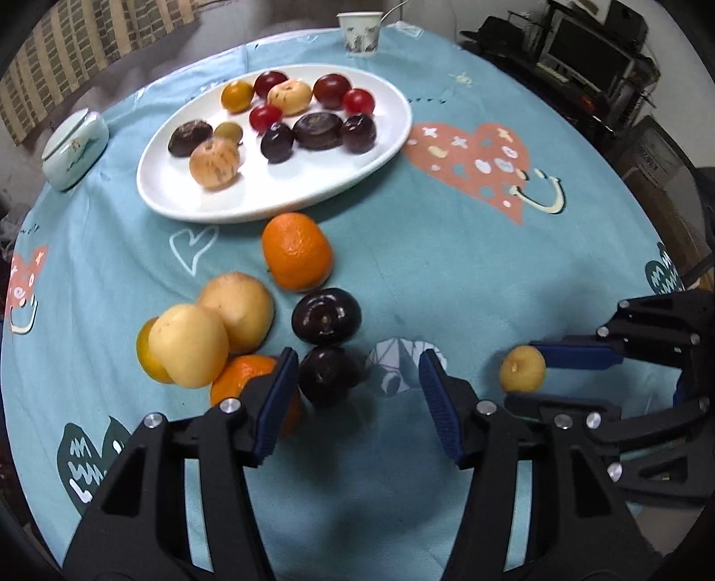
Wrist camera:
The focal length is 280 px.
Camera-to-point at (355, 250) range? A rough figure will do. Tell me briefly.
Somewhere near 17 centimetres.

Compared to the point at (339, 283), how much farther from the lens is the point at (348, 63)? A rough figure will do. Answer in a sentence.
It's 15 centimetres farther away.

What's the depth of the point at (380, 179) in this frame? A rough figure will do. Answer in a sentence.
It's roughly 20 centimetres from the lens.

the point at (401, 226) vs the point at (561, 130), which is further away
Answer in a sentence.
The point at (561, 130) is further away.

does the point at (440, 219) exceed 8 centimetres in distance from the camera
Yes

